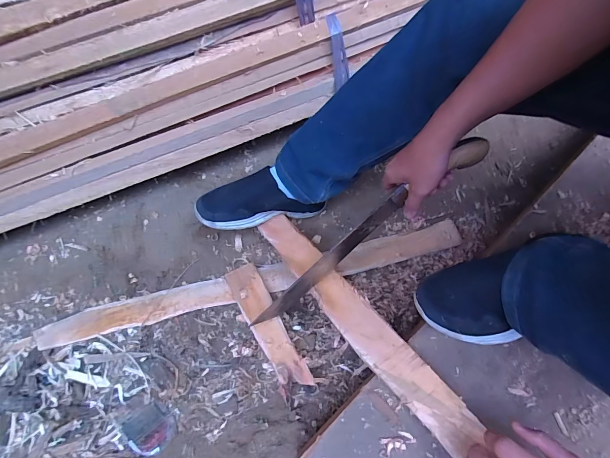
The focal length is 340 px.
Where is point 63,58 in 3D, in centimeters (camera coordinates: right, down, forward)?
(-34.8, -24.6, 48.4)

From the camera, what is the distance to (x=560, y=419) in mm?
427

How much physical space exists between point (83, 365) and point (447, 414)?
595 millimetres

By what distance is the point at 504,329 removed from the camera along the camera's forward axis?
0.451 m

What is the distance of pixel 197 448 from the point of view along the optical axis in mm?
547

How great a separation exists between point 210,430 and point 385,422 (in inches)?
12.25

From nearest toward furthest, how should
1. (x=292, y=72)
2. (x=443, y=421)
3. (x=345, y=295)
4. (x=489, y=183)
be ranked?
1. (x=443, y=421)
2. (x=345, y=295)
3. (x=292, y=72)
4. (x=489, y=183)

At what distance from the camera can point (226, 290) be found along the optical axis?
26.48 inches

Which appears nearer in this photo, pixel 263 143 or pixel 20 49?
pixel 20 49

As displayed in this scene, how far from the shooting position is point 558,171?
772mm

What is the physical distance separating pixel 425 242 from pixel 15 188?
757 millimetres

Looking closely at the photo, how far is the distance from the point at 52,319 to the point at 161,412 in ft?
0.921

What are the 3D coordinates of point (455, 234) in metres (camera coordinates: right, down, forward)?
(0.332, 0.012, 0.740)

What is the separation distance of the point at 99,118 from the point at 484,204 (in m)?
0.775

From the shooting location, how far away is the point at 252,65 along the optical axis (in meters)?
0.550

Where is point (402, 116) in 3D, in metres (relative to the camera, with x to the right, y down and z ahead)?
(0.132, -0.151, 0.453)

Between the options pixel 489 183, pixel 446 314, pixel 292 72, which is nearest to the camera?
pixel 446 314

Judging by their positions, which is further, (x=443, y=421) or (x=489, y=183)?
(x=489, y=183)

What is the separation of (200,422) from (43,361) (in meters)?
0.306

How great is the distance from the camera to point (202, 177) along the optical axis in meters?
0.701

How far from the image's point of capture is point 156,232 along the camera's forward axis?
669mm

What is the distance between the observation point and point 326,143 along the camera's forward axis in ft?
1.752
